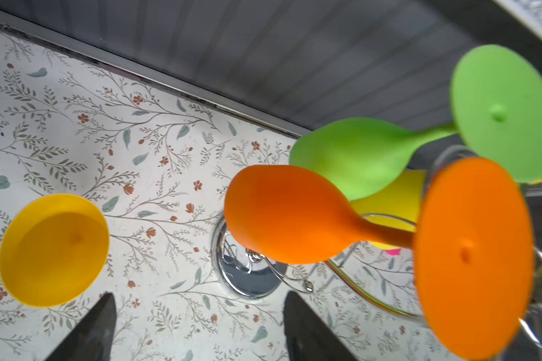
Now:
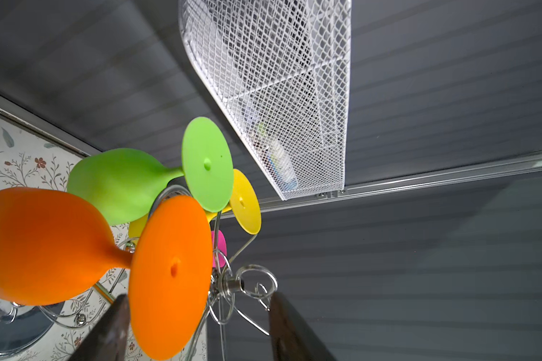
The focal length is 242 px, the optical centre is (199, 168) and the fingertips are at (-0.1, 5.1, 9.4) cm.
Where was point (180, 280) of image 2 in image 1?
[477, 269]
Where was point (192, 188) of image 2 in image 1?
[476, 148]
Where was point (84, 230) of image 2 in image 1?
[326, 203]
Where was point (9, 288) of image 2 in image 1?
[265, 245]
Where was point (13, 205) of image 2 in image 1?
[262, 178]
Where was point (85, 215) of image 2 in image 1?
[326, 186]
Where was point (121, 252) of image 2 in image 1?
[374, 226]
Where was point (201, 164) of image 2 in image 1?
[487, 114]
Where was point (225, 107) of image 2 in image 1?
[535, 15]
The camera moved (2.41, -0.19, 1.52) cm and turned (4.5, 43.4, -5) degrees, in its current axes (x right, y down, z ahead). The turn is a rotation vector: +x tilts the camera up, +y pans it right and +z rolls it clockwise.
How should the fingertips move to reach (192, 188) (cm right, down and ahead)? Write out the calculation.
Same point in image 1: (476, 148)
Lens distortion: small
Without the rotation = (476, 148) rotated by (-4.5, -43.4, 5) degrees = (222, 181)
Disparity in x = 222 - 192 = 30 px
Pixels from centre = 222 - 199 = 23 px
Depth = (focal length · move right - pixels from centre · move ahead) / disparity = (242 · 2.41 - 23 · 1.52) / 30 = (583.22 - 34.96) / 30 = 548.26 / 30 = 18.3 cm
Right of the camera = (x - centre x) · depth / focal length = (192 - 199) · 18.3 / 242 = -0.5 cm
Down from the camera = (y - centre y) · depth / focal length = (188 - 168) · 18.3 / 242 = 1.5 cm
Offset = (right, down, depth) - fingertips = (-0.5, 1.5, 18.3) - (-0.1, 5.1, 9.4) = (-0.4, -3.6, 8.9) cm
Would the fingertips close on that exact spot? no
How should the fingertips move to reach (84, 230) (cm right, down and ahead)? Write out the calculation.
Same point in image 1: (326, 203)
Lens distortion: small
Without the rotation = (326, 203) rotated by (-4.5, -43.4, 5) degrees = (127, 222)
Disparity in x = 127 - 84 = 43 px
Pixels from centre = 127 - 199 = -72 px
Depth = (focal length · move right - pixels from centre · move ahead) / disparity = (242 · 2.41 - (-72) · 1.52) / 43 = (583.22 - (-109.44)) / 43 = 692.66 / 43 = 16.1 cm
Right of the camera ≈ -7.6 cm
Down from the camera ≈ 3.9 cm
Offset = (right, down, depth) - fingertips = (-7.6, 3.9, 16.1) - (-0.1, 5.1, 9.4) = (-7.5, -1.2, 6.7) cm
Would the fingertips close on that exact spot? no
